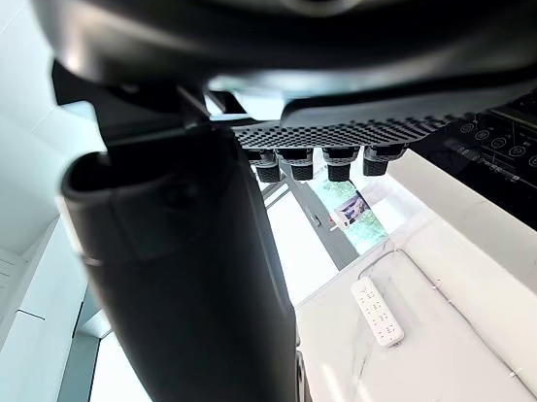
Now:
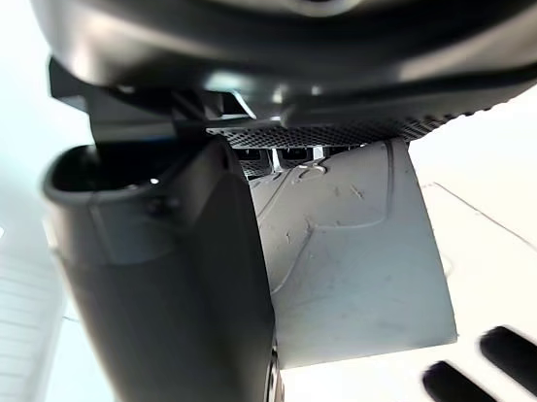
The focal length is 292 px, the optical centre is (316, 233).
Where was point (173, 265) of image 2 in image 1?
on the gripper
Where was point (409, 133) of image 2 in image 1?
on the gripper
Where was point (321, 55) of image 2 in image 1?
on the gripper
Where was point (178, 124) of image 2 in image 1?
on the gripper
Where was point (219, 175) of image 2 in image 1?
on the gripper
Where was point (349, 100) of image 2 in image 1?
on the gripper
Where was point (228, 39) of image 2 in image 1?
on the gripper
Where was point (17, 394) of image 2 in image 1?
out of view
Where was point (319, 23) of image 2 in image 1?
on the gripper
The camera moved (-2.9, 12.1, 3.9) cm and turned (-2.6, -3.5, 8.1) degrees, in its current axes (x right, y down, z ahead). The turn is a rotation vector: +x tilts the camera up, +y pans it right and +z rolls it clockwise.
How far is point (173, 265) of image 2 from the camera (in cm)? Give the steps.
In image 1: it moves with the camera, so can't triangulate
Depth ~ 4.4 cm
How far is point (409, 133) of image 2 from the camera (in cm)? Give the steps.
In image 1: it moves with the camera, so can't triangulate
Depth ~ 8.5 cm
